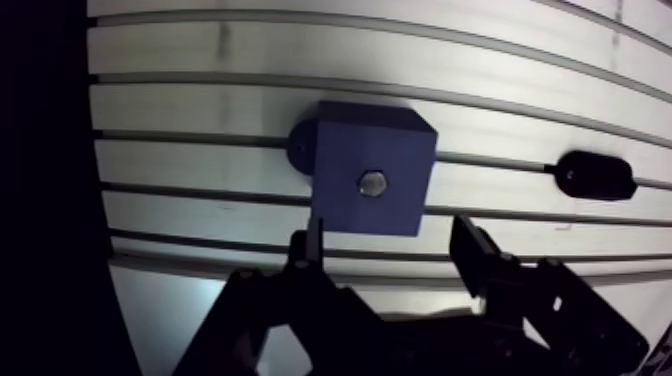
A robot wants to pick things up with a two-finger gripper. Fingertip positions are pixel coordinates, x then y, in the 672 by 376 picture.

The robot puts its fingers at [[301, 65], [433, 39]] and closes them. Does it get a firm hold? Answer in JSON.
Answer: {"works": false, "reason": "misses"}

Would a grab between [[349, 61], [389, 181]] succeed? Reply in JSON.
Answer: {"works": false, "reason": "finger_hits_object"}

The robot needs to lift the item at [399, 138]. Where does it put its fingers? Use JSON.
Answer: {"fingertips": [[305, 130], [434, 118]]}

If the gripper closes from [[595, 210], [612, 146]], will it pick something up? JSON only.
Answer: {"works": true}

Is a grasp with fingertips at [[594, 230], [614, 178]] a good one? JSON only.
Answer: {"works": false, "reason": "finger_hits_object"}

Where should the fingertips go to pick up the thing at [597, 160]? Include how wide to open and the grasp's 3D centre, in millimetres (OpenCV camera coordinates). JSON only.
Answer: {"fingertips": [[587, 206], [602, 149]], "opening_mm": 61, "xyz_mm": [270, -13, 308]}

